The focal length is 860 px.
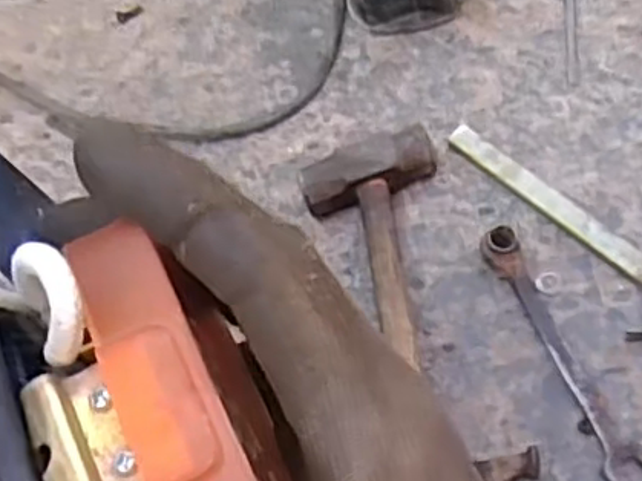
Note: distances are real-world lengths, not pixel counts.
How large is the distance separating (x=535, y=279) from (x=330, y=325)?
2.244 ft

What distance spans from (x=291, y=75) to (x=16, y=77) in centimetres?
33.2

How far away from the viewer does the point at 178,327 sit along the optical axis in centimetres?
18.4

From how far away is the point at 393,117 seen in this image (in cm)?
96.5

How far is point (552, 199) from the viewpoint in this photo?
0.842 m

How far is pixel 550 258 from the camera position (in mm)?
846

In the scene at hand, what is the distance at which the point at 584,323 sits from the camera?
0.806 meters

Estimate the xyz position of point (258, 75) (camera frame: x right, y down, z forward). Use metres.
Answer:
(-0.068, -0.190, 1.036)

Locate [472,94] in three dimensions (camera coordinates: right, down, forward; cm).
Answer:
(17.4, -16.4, 96.7)

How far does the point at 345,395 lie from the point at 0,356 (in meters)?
0.070

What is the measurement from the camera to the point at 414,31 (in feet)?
3.327

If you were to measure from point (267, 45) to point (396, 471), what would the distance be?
921mm

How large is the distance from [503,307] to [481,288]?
0.031m

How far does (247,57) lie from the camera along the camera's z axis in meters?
1.052

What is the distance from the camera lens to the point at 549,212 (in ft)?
2.776

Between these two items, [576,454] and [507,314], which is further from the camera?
[507,314]

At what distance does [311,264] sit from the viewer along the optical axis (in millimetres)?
191

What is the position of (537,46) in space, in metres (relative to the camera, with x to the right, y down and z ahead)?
(0.249, -0.220, 0.971)
